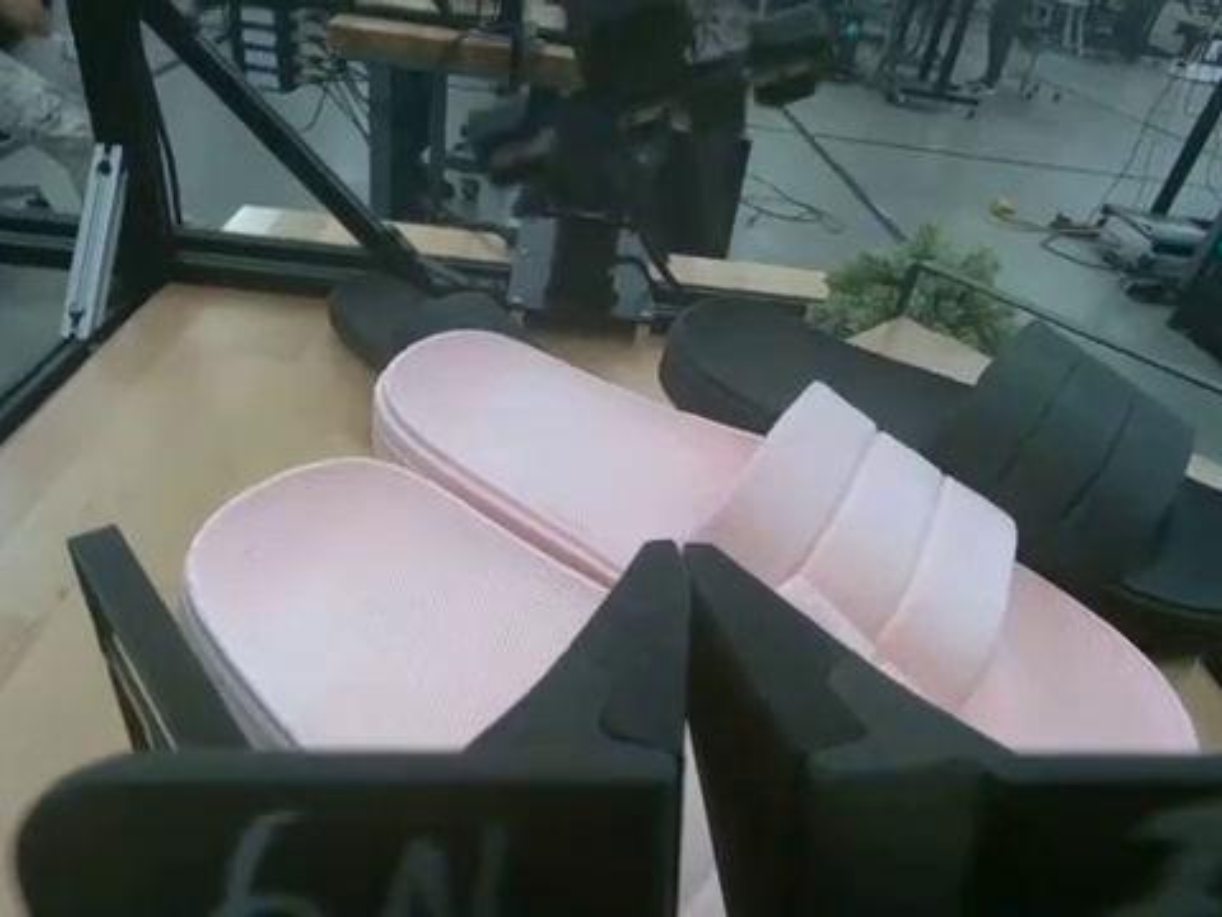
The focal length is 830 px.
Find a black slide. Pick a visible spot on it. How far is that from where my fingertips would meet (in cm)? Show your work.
Where the fingertips would meet: at (688, 594), depth ≈ 10.9 cm
Black slide: at (388, 317), depth ≈ 63.1 cm
Forward = object depth - fingertip depth = 63.1 - 10.9 = 52.2 cm
Right of the fingertips ≈ -17.8 cm
Down from the fingertips ≈ -12.3 cm
Total distance = √(forward² + right² + down²) = √(52.2² + (-17.8)² + (-12.3)²) = 56.5 cm
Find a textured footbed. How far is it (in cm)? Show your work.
Location: (602, 472)
Edge pixels: (398, 359), (1143, 657)
Apparent size = √((1143 - 398)² + (657 - 359)²) = 802 px
True size ≈ 22.1 cm
Depth = focal length · true size / apparent size = 830 · 22.1 / 802 = 22.9 cm
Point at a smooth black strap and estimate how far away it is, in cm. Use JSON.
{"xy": [1060, 441], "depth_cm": 26.1}
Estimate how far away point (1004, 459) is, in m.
0.261
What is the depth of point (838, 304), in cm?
61.0
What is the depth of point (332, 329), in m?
0.658
